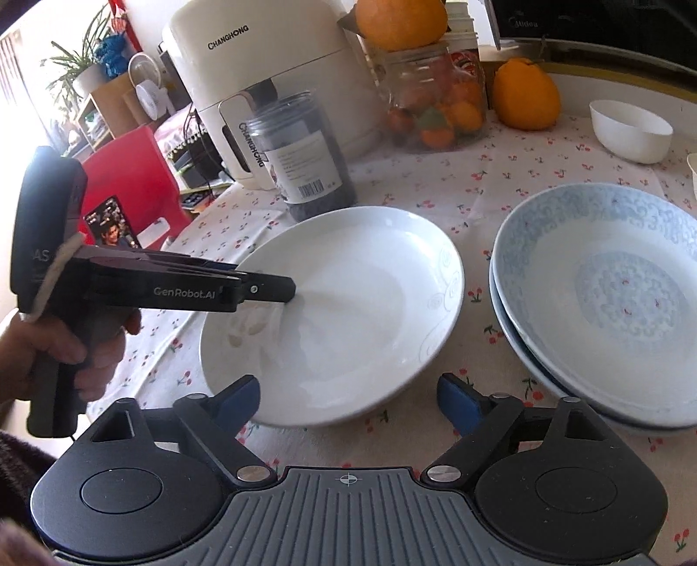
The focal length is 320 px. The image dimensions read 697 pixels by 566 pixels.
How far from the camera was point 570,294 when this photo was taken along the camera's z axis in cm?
15.4

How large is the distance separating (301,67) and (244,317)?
280 mm

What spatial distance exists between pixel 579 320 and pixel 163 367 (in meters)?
0.305

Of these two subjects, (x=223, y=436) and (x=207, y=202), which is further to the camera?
(x=207, y=202)

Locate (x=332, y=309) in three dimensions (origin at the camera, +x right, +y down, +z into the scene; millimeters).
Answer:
(-11, 6, 217)

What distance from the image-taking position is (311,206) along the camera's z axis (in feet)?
0.984

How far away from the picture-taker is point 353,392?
16.5 cm

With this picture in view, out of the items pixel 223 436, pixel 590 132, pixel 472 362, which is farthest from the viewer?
pixel 590 132

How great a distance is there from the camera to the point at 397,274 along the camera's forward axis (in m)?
0.216

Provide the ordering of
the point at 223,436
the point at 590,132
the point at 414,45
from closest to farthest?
1. the point at 223,436
2. the point at 414,45
3. the point at 590,132

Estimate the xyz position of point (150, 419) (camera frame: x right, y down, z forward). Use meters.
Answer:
(-0.056, 0.033, 0.074)

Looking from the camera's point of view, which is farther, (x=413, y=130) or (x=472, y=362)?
(x=413, y=130)

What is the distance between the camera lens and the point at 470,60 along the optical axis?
336 millimetres

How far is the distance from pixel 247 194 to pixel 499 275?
15.25 inches

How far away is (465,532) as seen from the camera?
0.132 feet

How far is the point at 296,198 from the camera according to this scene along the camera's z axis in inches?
11.62

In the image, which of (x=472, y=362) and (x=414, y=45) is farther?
(x=414, y=45)

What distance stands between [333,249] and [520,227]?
0.139 metres

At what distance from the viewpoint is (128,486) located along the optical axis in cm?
4.4

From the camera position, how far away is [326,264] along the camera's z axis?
0.808 feet

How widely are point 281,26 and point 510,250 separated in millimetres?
331

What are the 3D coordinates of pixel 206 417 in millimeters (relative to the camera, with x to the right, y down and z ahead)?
(-38, 31, 76)

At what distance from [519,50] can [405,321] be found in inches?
20.86
